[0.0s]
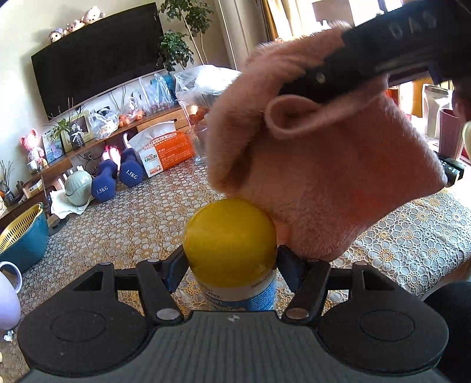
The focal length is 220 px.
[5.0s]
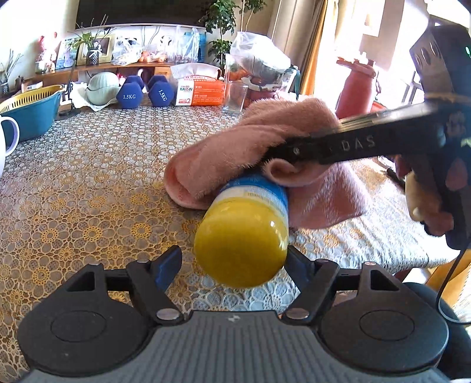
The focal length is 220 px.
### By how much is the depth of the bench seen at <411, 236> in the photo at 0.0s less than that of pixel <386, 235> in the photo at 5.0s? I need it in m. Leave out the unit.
0.052

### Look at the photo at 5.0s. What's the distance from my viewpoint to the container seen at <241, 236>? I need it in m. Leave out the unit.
0.109

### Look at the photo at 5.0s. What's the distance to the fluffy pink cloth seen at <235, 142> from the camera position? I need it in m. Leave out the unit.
0.166

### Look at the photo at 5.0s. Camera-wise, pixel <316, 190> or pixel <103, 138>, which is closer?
pixel <316, 190>

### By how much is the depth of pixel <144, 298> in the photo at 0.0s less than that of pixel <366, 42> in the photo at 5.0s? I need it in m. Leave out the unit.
1.598

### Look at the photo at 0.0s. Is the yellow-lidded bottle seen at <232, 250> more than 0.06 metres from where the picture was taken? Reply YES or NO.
YES

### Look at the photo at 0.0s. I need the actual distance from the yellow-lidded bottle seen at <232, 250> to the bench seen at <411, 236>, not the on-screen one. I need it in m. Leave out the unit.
0.233

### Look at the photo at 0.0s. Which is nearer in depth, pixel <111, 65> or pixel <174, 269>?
pixel <174, 269>

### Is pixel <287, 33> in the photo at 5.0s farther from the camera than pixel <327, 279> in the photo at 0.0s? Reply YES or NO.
YES

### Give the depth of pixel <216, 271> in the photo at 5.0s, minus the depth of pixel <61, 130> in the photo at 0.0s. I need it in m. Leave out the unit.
-1.260

